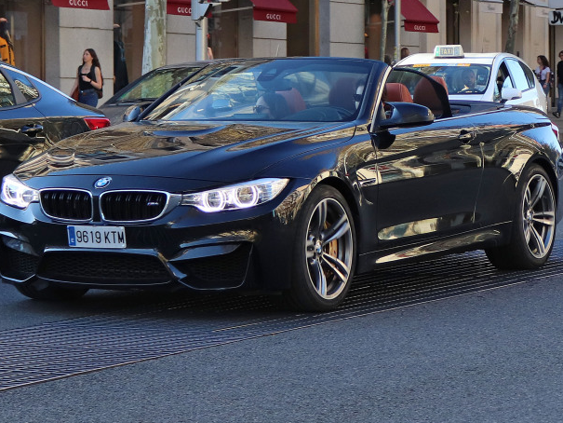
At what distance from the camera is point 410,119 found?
9047 millimetres

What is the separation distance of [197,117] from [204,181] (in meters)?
1.44

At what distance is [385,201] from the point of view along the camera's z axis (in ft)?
29.4

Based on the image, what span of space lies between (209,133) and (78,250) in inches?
43.7

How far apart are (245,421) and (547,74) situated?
36.1 metres

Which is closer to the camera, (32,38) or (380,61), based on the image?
(380,61)

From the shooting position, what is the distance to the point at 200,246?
7.99 meters

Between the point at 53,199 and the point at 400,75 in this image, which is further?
the point at 400,75

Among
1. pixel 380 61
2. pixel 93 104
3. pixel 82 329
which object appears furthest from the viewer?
pixel 93 104

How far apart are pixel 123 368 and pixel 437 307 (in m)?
2.47

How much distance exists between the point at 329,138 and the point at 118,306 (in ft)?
4.94

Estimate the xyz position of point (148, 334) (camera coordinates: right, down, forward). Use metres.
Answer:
(-0.66, 0.60, 7.76)

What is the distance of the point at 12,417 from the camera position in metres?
5.84

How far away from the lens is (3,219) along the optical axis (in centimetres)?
858

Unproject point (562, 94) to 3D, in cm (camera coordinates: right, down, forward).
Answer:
(757, -315, 4248)

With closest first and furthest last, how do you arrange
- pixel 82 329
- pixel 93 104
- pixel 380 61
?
pixel 82 329, pixel 380 61, pixel 93 104

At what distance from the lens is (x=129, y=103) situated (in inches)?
644

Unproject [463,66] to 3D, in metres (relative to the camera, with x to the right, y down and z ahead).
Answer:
(2.42, -1.92, 20.89)

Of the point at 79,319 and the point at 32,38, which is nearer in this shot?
the point at 79,319

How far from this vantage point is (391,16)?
121 feet

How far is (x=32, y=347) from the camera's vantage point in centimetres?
742

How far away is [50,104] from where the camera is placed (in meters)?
11.8

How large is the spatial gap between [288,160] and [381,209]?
0.84 metres
